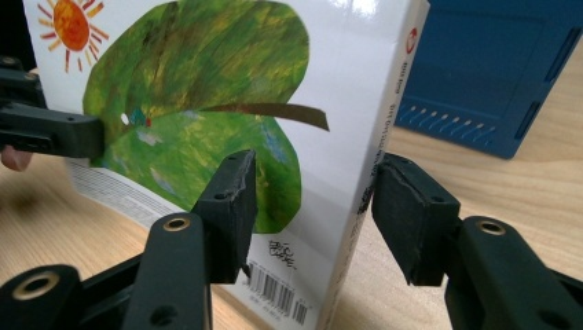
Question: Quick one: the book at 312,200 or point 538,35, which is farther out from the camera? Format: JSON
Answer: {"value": "point 538,35"}

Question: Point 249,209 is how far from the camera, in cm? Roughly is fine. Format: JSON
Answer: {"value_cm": 9}

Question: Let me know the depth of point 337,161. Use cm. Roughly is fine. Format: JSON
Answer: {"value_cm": 8}

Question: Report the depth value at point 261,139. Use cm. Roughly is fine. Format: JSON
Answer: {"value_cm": 10}

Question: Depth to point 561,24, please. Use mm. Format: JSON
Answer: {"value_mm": 121}

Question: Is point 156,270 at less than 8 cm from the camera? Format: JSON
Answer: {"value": true}

